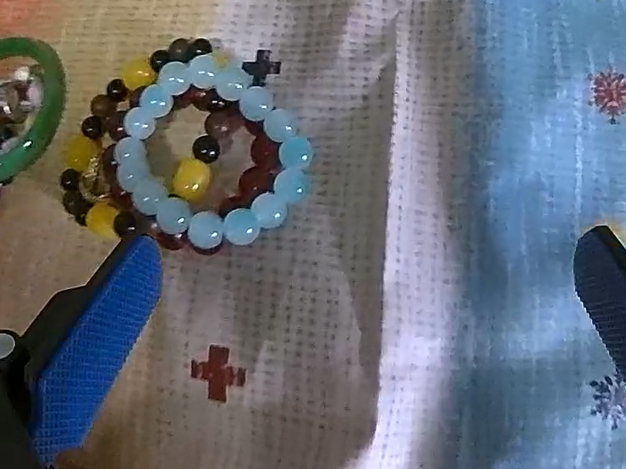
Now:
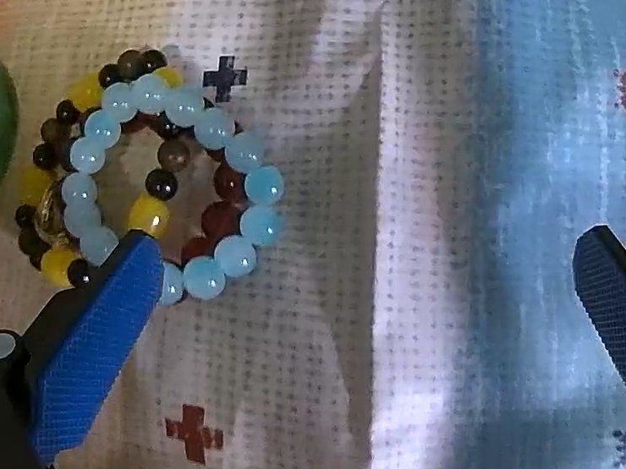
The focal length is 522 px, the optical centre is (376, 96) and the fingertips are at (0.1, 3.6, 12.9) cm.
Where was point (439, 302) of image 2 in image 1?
[438, 260]
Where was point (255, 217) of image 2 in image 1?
[287, 179]
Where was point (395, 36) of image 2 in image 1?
[407, 40]
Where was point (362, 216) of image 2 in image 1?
[376, 183]
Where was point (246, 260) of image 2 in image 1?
[278, 213]
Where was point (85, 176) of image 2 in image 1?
[137, 140]
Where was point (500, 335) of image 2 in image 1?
[489, 290]
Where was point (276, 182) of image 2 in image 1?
[306, 150]
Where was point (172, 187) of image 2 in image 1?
[216, 152]
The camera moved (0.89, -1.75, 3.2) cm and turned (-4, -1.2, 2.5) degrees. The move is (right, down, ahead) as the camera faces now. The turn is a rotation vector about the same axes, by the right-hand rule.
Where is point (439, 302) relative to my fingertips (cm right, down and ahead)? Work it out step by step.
Match in image 1: (438, 260)
Lens distortion: too large to triangulate
Depth ≈ 14.0 cm
Right of the camera ≈ 1.8 cm
Down from the camera ≈ 5.9 cm
From the fingertips = (right, down, depth) − fingertips = (1.8, 5.9, 14.0) − (0.1, 3.6, 12.9) = (1.7, 2.3, 1.1) cm
If I closed now, would that point be between the fingertips? no
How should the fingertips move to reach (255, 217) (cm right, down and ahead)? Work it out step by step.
Match in image 1: (287, 179)
Lens distortion: small
With the camera's turn undone = (287, 179) rotated by (4, 1.2, -2.5) degrees = (302, 145)
Parallax in y = 145 − 217 = -72 px
Pixels from centre = 145 − 96 = 49 px
Depth = (focal length × move down − pixels from centre × move ahead) ÷ parallax = (522 × (-1.75) − 49 × 3.2) ÷ (-72) = (-913.5 − 156.8) ÷ (-72) = -1070.3 ÷ (-72) = 14.9 cm
Right of the camera ≈ -3.6 cm
Down from the camera ≈ 3.6 cm
From the fingertips = (right, down, depth) − fingertips = (-3.6, 3.6, 14.9) − (0.1, 3.6, 12.9) = (-3.7, 0.0, 2.0) cm
If I closed now, would that point be between the fingertips? no
